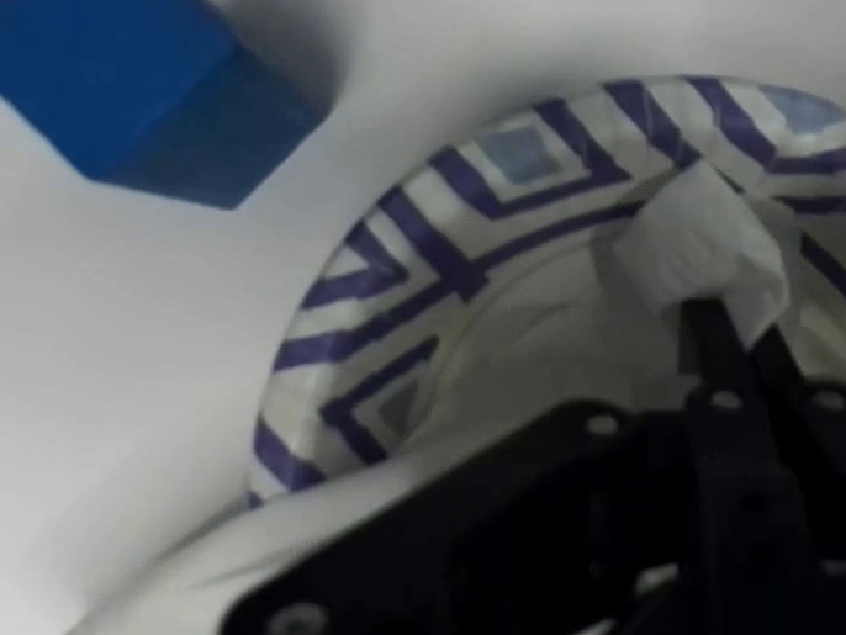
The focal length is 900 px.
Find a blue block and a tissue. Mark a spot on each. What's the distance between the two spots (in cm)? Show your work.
Blue block: at (117, 53), depth ≈ 12.7 cm
Tissue: at (702, 247), depth ≈ 17.0 cm
Difference across the image ≈ 9.3 cm
Depth difference = 17.0 − 12.7 = 4.3 cm
Straight-line distance = √(difference across the image² + depth difference²) = √(9.3² + 4.3²) = 10.2 cm
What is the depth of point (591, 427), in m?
0.119
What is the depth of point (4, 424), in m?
0.192
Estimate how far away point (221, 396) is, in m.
0.193
